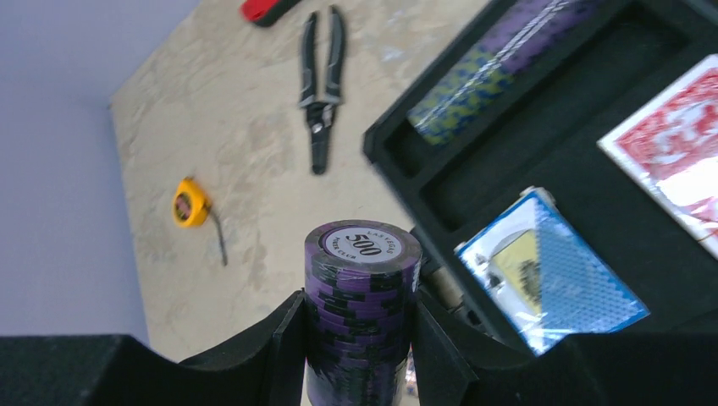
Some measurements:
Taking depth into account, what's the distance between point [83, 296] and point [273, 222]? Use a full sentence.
The segment joining point [83, 296] and point [273, 222] has a length of 36.8 cm.
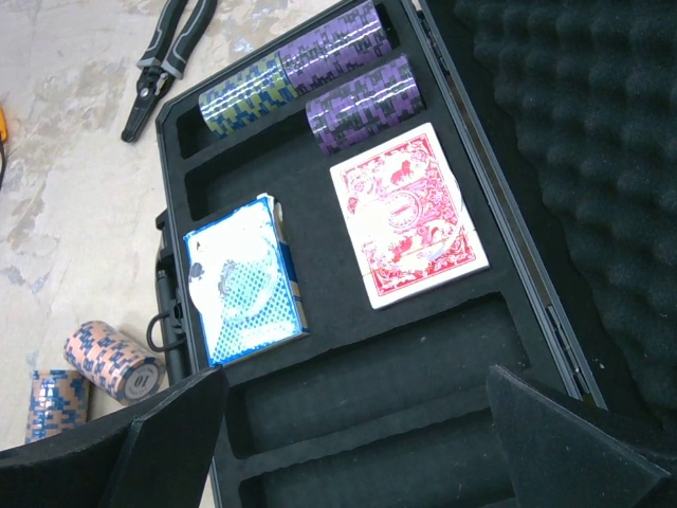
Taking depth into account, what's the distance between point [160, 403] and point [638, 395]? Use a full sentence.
The segment joining point [160, 403] and point [638, 395] has a length of 19.7 cm.
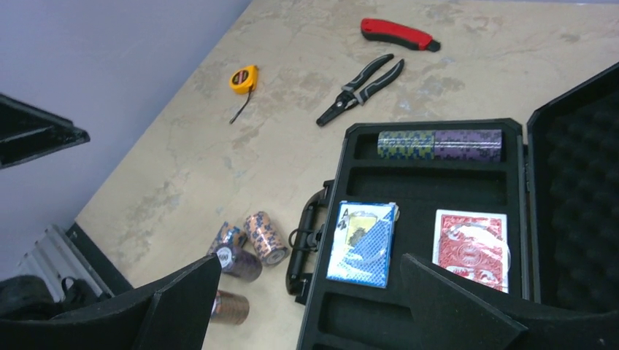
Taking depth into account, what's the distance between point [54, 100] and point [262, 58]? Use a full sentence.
The segment joining point [54, 100] and point [262, 58] has a length of 41.0 cm.
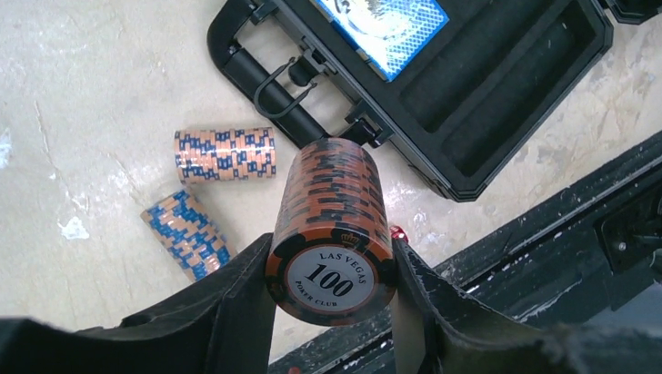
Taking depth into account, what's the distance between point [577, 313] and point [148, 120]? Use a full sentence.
The segment joining point [577, 313] and point [148, 120] has a length of 46.7 cm.
